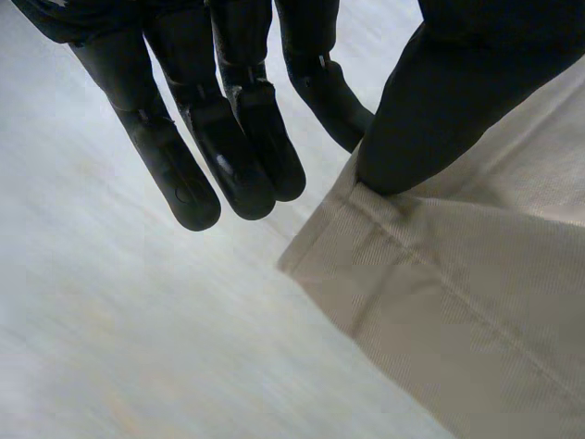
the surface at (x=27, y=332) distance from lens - 56 centimeters.
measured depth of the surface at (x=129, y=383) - 51 centimeters.
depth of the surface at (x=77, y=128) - 73 centimeters.
